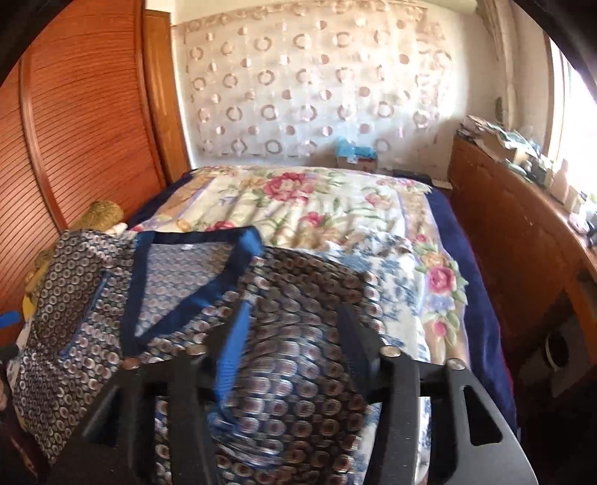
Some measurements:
the camera and the surface at x=206, y=212 less than 200 centimeters apart?

yep

What distance separates the surface at x=162, y=332 from the camera in cm?

23.8

does the surface at x=148, y=122 sit closer to the lens than the surface at x=222, y=351 does

nope

The surface at x=266, y=139 — depth in cm?

189.7

How far off is the surface at x=437, y=156 from whoever took this picture in cm?

159.6

Camera distance of the surface at x=245, y=120 in cm?

180.2

Straight-line distance, the surface at x=206, y=212 to the surface at x=266, y=139 in cm?

122.6

